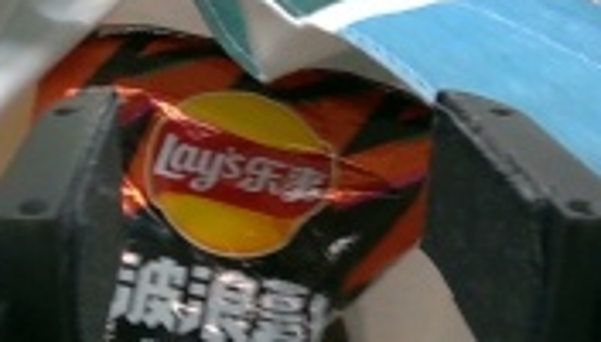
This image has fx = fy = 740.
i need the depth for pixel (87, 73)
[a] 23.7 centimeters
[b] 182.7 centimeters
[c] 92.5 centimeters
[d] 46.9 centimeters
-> [a] 23.7 centimeters
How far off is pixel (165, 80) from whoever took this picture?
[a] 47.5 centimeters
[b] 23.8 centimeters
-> [b] 23.8 centimeters
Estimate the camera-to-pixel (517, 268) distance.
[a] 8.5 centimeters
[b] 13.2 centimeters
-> [a] 8.5 centimeters
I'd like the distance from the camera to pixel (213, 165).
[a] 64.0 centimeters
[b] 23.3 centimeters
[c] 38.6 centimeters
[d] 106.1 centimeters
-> [b] 23.3 centimeters
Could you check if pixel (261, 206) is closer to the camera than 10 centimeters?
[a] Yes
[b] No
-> [b] No
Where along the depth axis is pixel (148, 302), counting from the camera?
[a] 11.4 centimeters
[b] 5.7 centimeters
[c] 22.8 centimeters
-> [c] 22.8 centimeters
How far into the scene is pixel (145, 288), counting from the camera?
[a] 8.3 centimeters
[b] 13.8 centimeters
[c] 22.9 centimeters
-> [c] 22.9 centimeters
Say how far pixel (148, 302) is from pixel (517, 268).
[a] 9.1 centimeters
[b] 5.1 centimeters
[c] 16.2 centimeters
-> [c] 16.2 centimeters
